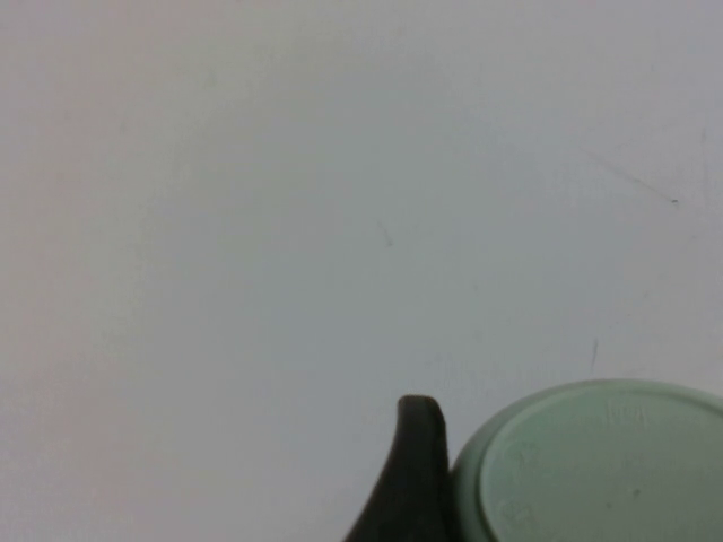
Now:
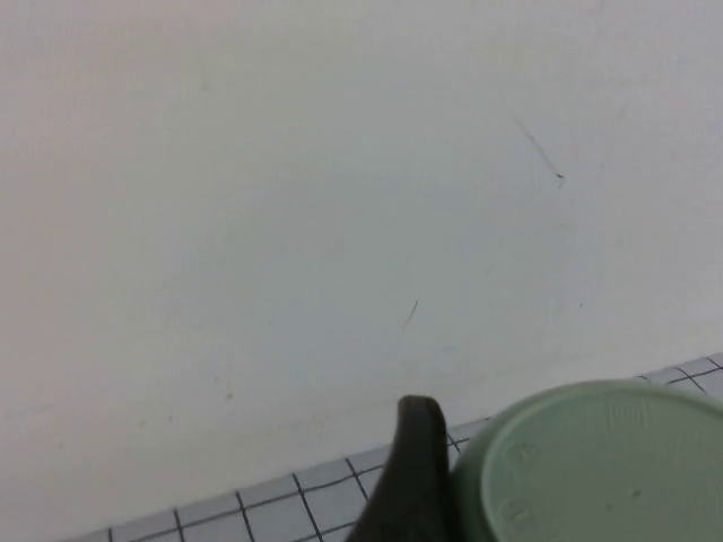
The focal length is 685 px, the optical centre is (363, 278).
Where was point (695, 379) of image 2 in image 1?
out of view
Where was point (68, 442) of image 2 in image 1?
out of view
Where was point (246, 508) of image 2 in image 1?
out of view
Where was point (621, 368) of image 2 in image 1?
out of view
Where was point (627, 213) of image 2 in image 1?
out of view
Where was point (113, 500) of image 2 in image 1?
out of view
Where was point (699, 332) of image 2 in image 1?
out of view
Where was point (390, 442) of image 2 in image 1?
on the gripper
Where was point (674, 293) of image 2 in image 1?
out of view
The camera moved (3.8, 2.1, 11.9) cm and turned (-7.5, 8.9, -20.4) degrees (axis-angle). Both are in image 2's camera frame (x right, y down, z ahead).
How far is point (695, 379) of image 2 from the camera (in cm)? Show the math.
Match in image 1: out of view, so can't triangulate
Depth by eye: about 74.4 cm
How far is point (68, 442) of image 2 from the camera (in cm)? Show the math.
Match in image 1: out of view, so can't triangulate
Depth by eye: about 49.0 cm
